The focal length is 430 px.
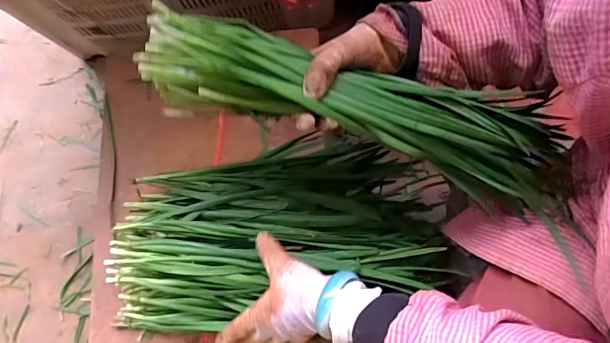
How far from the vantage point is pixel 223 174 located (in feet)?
1.68

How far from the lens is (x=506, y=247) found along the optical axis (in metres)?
0.41

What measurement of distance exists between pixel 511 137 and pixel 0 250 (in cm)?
91.6

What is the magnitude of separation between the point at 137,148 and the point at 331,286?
1.075 ft

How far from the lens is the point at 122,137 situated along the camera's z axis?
55.7 centimetres

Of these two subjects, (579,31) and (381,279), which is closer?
(579,31)

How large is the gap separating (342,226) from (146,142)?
278 mm

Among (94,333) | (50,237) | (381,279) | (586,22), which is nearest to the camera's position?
(586,22)

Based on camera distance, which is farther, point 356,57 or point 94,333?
point 94,333

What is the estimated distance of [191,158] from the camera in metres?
0.56

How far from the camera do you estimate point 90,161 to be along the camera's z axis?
0.86m

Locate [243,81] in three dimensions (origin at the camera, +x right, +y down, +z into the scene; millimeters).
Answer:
(-51, -74, 355)

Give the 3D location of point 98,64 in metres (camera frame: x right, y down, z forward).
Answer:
(-0.436, -0.227, 0.903)

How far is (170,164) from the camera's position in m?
0.56

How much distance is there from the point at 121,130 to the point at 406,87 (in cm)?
37.6

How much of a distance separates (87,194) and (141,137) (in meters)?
0.38

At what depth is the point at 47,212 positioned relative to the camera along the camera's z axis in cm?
84.2

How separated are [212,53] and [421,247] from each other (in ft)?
0.99

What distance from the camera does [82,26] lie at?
30.16 inches

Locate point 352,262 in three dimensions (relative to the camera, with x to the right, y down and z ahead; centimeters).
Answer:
(5.2, 9.9, 46.7)

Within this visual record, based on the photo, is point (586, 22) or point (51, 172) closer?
point (586, 22)

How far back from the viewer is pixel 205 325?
1.506ft

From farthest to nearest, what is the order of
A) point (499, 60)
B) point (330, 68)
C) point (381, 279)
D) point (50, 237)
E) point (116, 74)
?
point (50, 237) > point (116, 74) > point (381, 279) > point (499, 60) > point (330, 68)
